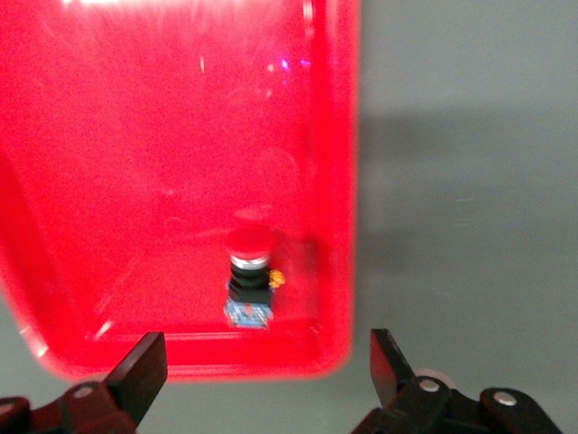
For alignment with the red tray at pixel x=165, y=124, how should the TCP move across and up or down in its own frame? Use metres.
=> left 0.074 metres, then up 0.120 metres
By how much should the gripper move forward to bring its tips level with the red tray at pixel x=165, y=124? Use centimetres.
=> 7.8 centimetres
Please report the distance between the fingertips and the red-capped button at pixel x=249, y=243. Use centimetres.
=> 11.3 centimetres
